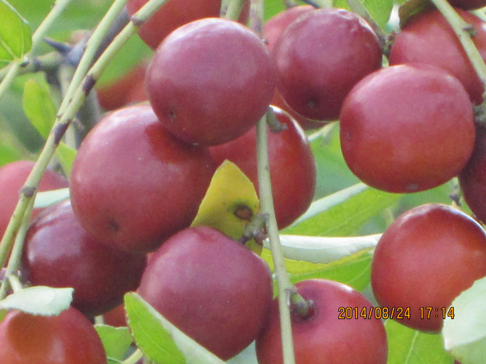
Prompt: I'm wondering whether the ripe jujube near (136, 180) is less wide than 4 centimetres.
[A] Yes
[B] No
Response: A

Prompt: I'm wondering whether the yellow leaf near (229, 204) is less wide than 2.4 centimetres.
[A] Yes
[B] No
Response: A

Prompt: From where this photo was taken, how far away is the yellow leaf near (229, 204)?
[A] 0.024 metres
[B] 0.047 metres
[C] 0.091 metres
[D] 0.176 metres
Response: D

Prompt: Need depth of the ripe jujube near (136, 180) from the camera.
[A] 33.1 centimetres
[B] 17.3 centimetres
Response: B

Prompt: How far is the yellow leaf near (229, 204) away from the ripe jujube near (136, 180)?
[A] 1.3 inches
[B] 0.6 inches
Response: B

